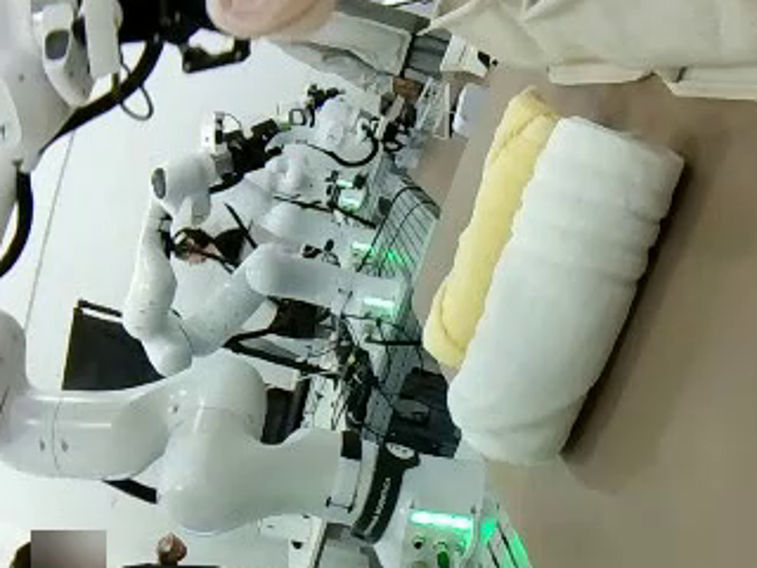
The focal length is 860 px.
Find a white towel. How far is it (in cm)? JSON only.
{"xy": [597, 197], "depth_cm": 47.5}
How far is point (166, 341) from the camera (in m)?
1.984
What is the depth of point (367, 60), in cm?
283.5
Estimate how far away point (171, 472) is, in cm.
95.3
